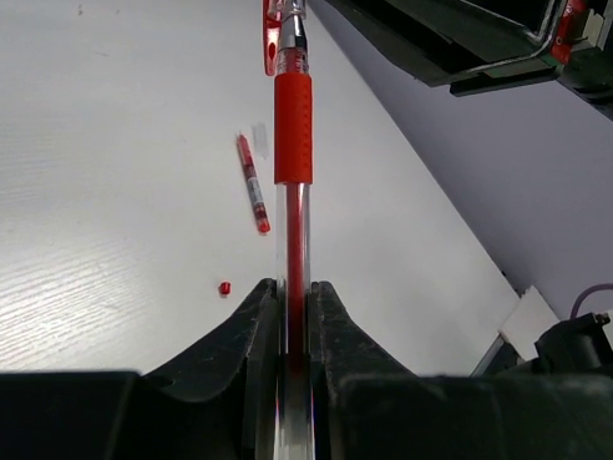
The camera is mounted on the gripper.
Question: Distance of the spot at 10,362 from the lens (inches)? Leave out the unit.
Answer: 10.6

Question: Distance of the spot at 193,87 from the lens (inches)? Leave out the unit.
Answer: 19.9

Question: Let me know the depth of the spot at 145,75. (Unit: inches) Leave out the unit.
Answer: 18.4

